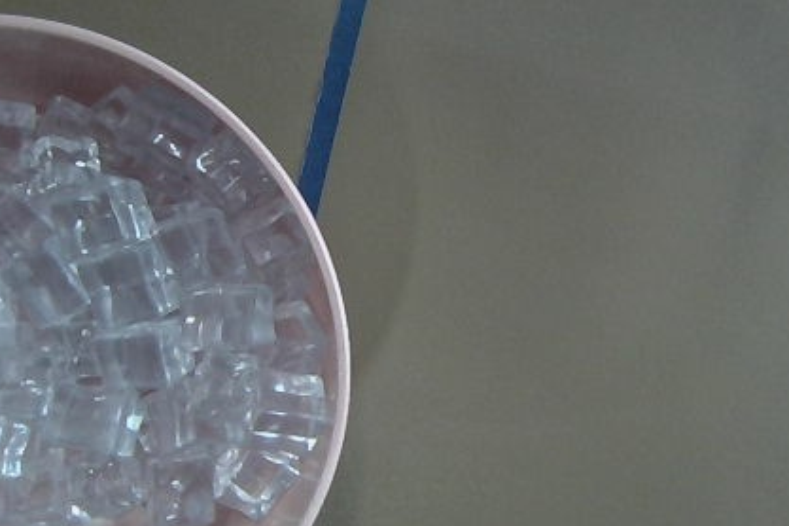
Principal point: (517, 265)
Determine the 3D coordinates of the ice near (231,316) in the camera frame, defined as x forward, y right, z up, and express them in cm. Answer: (29.2, -9.5, -1.7)
